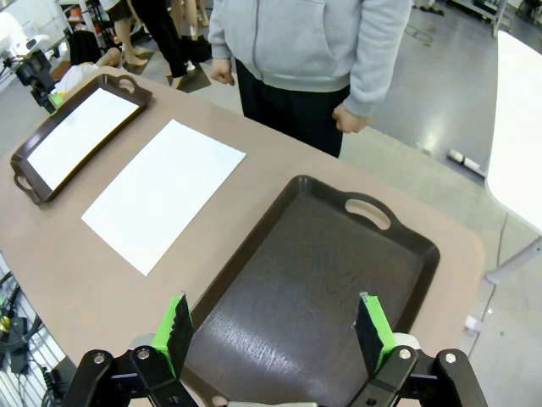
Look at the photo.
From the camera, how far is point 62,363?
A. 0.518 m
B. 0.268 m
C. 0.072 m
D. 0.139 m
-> A
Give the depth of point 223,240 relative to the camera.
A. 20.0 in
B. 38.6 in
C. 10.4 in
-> A
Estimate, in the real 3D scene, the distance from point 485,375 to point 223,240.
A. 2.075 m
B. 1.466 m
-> B
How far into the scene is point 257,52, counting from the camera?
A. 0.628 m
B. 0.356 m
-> A
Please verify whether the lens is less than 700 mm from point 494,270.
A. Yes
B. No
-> B
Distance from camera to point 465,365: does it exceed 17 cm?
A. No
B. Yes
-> A
